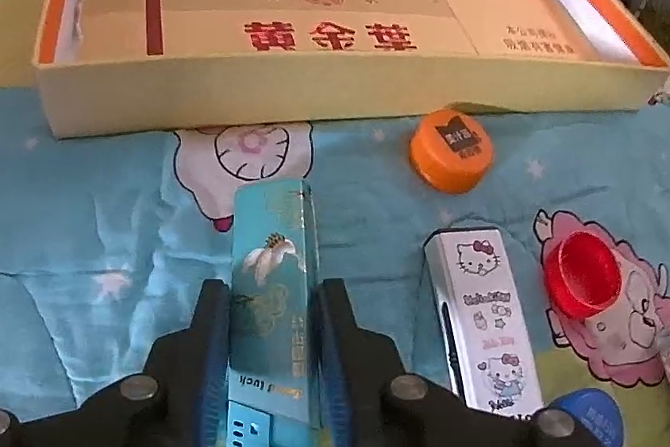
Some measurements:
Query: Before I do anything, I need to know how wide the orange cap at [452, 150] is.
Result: around 1.2 inches
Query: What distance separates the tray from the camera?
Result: around 6.7 inches
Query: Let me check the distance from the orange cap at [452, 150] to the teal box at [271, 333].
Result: around 3.6 inches
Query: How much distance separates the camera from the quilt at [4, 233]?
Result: around 5.1 inches
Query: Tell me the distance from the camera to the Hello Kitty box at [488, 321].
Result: around 5.0 inches
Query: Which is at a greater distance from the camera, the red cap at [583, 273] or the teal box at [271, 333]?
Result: the red cap
